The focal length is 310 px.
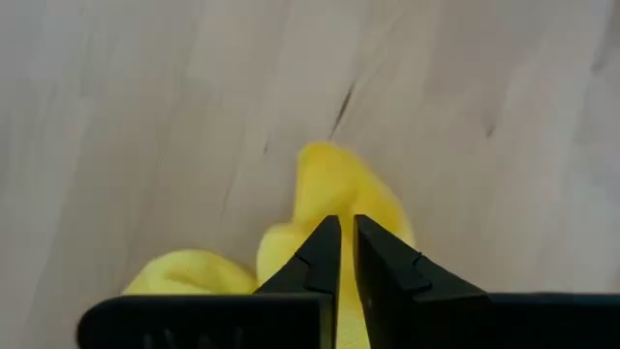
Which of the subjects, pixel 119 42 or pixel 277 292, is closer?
pixel 277 292

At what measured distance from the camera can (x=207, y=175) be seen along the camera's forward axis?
18.1cm

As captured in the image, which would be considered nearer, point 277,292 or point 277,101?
point 277,292

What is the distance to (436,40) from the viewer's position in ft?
0.599

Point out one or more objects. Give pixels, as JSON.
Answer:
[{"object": "yellow towel", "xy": [334, 209]}]

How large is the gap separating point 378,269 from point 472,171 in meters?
0.138

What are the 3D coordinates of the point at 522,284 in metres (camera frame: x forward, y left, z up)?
(0.181, -0.122, -0.062)

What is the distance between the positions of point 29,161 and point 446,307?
0.759 feet

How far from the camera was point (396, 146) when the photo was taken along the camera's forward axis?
7.16 inches

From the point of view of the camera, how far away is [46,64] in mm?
182

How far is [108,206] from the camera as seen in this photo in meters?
0.181

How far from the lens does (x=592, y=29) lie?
0.600 feet

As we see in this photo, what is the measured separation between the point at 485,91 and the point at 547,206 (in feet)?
0.252

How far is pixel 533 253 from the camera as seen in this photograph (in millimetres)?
181

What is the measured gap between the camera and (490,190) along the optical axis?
18.2cm

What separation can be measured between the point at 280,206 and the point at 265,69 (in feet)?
0.264

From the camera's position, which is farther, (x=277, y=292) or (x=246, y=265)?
(x=246, y=265)

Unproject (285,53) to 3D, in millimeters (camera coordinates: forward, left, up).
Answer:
(183, 16, 72)
